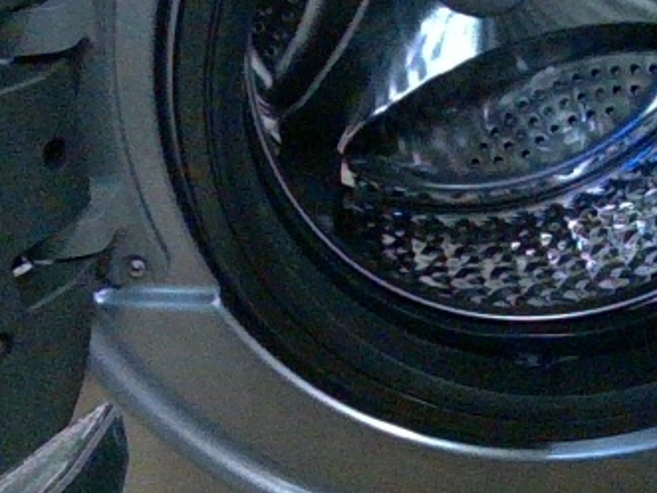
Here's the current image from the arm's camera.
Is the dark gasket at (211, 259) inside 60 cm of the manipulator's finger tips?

yes

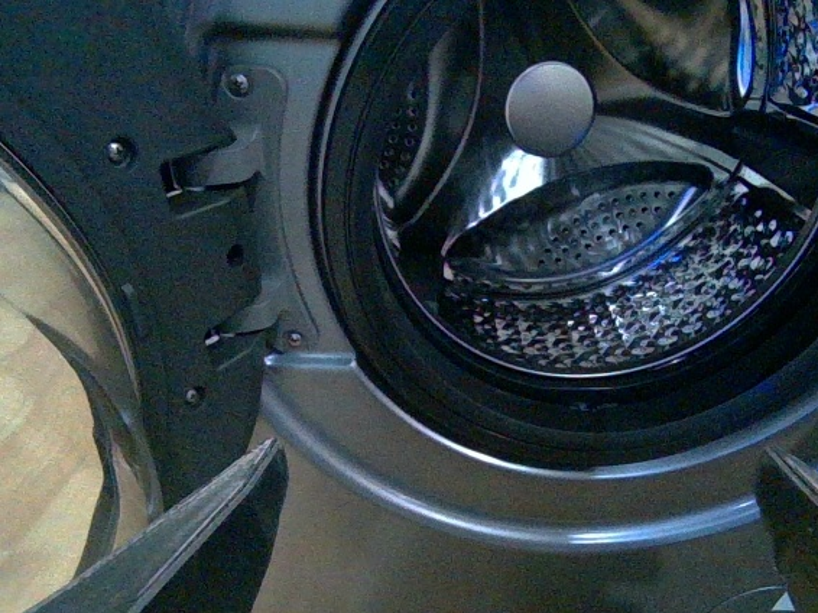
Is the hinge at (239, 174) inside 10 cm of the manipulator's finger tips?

no

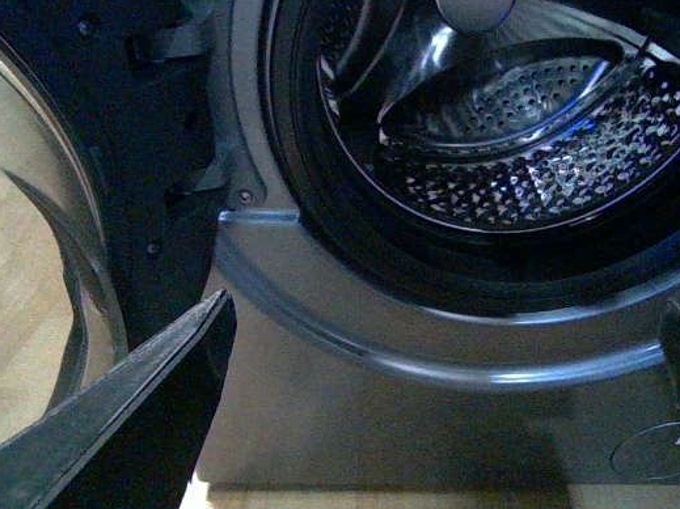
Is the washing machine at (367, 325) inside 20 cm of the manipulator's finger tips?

no

